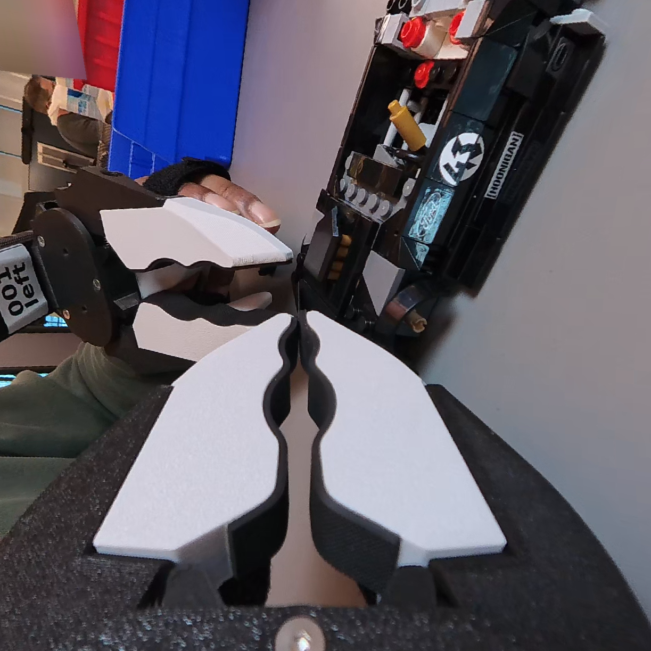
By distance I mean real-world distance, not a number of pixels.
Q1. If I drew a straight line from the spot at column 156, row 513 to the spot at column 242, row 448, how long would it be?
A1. 0.018 metres

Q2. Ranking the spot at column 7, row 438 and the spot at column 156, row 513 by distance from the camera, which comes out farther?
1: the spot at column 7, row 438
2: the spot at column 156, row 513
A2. 1

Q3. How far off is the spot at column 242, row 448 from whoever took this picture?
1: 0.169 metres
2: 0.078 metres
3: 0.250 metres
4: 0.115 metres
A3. 2

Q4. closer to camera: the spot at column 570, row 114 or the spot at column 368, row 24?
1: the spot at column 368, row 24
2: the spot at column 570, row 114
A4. 2

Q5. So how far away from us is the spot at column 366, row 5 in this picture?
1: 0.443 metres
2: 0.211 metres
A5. 2

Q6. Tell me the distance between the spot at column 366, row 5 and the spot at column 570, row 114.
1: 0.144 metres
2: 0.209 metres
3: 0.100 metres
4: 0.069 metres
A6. 1

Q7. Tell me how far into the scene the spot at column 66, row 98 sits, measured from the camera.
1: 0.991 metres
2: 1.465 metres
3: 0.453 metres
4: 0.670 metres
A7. 2

